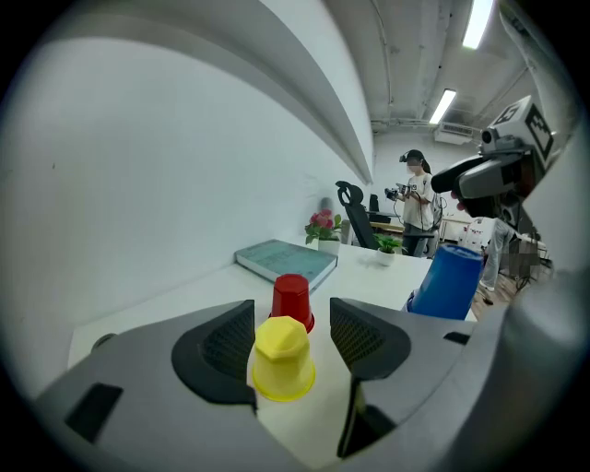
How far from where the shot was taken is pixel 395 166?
10.821 feet

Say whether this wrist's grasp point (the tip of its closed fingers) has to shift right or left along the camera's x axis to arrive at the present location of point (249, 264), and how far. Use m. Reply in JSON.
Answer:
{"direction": "left", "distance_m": 0.123}

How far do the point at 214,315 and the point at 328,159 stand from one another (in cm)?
104.7

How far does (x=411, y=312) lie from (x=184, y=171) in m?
0.461

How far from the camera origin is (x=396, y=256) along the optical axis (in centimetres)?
43.4

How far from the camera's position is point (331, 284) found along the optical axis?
301mm

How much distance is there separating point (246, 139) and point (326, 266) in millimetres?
418

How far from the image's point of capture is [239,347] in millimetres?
69

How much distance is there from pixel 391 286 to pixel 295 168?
0.561 m

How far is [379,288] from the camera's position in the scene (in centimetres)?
27.7

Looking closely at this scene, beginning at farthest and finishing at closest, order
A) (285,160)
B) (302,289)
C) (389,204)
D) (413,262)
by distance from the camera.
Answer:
(389,204), (285,160), (413,262), (302,289)

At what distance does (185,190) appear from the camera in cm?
25.0

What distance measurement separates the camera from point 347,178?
141.3cm

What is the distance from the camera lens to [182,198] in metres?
0.248

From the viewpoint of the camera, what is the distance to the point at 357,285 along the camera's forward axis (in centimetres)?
29.5

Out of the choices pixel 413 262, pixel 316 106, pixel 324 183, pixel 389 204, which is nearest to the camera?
pixel 413 262

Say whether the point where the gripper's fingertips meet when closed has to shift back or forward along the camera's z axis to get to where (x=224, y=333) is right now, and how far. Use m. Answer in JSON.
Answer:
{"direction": "back", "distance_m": 0.052}

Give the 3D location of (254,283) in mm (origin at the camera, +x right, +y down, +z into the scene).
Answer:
(-89, 113, 300)

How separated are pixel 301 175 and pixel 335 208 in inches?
24.20

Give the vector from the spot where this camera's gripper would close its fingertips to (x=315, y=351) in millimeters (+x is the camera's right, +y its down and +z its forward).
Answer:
(20, 102, 40)

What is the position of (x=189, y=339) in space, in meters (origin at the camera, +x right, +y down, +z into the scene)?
(-0.044, 0.044, 0.042)

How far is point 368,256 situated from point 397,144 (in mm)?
4706

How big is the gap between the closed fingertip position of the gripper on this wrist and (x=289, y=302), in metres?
0.066

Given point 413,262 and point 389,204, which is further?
point 389,204

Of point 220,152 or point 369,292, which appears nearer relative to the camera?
point 369,292

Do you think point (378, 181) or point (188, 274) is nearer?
point (188, 274)

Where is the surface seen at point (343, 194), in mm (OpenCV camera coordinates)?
(373, -296, 1002)
